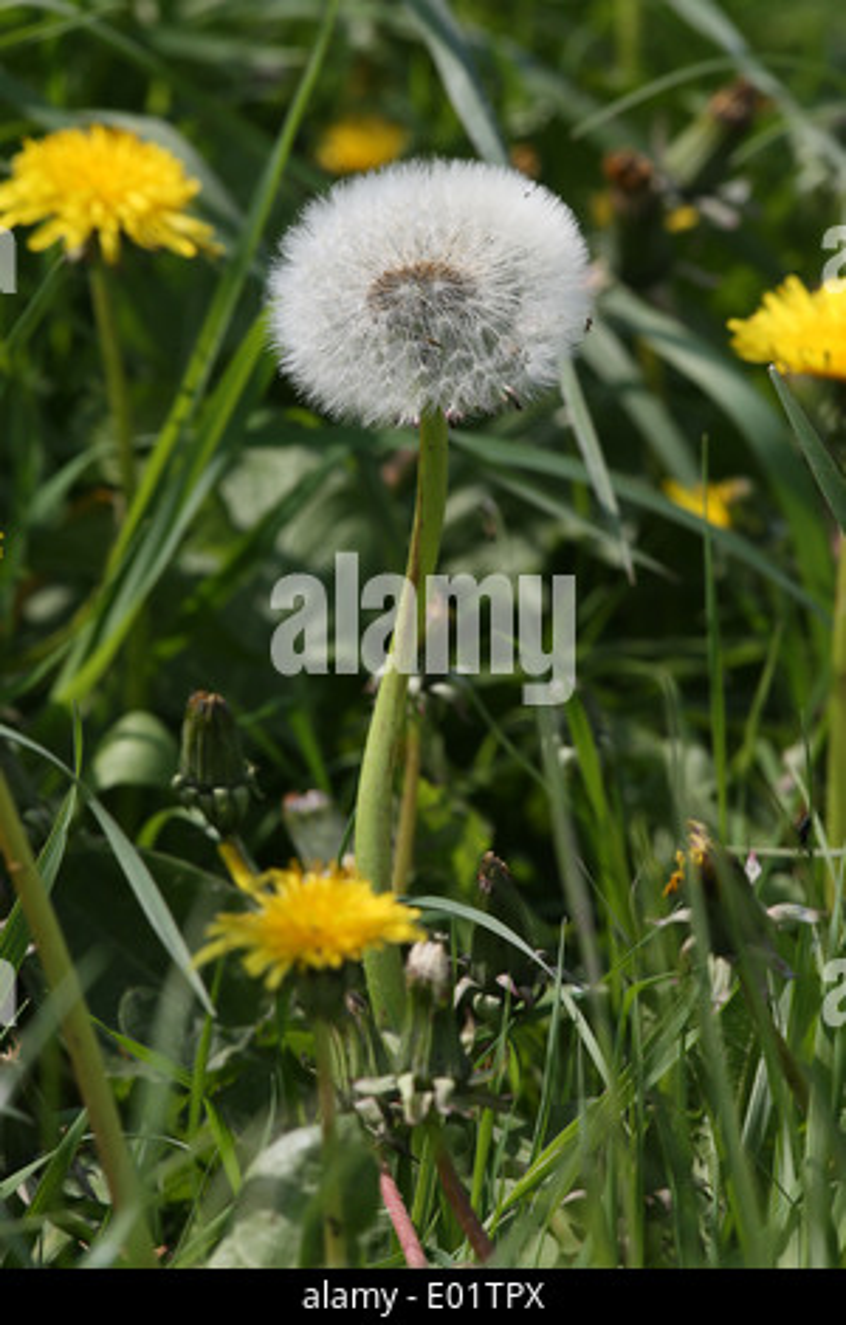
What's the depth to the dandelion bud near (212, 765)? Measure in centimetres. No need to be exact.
The depth is 45 centimetres.
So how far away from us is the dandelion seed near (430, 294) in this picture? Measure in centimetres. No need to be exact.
Looks like 41 centimetres.
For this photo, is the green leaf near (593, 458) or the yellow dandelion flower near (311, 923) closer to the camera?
The yellow dandelion flower, I think.
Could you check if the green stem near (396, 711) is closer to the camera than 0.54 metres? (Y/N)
Y
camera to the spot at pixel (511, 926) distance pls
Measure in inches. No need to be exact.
17 inches.
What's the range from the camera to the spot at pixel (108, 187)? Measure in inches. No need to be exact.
That's 21 inches.
